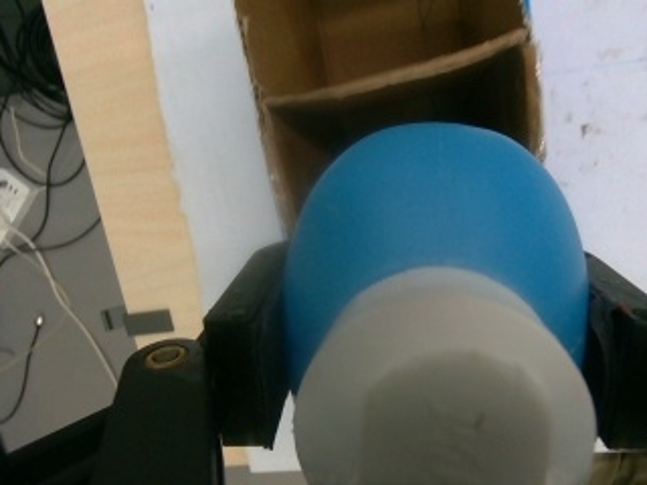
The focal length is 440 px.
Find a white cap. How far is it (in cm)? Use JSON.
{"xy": [443, 399], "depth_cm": 5.4}
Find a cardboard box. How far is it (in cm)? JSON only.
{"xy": [364, 65], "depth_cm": 30.8}
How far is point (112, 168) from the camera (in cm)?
36.7
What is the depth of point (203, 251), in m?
0.361
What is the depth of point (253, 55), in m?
0.159
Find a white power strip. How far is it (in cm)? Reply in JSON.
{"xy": [9, 199], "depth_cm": 107.5}
